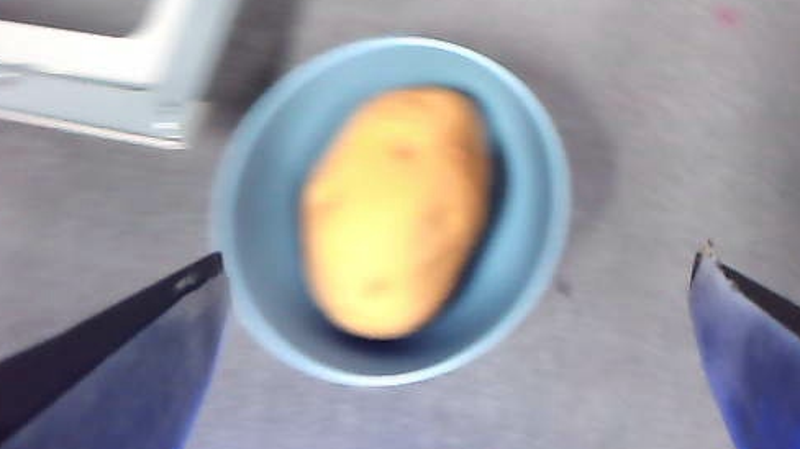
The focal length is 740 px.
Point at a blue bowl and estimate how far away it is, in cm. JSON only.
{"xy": [281, 136], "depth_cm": 28.3}
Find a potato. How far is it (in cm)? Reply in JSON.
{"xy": [394, 197], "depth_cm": 25.3}
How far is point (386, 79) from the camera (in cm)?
29.1
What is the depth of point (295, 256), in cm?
28.7
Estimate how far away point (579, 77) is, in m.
0.318
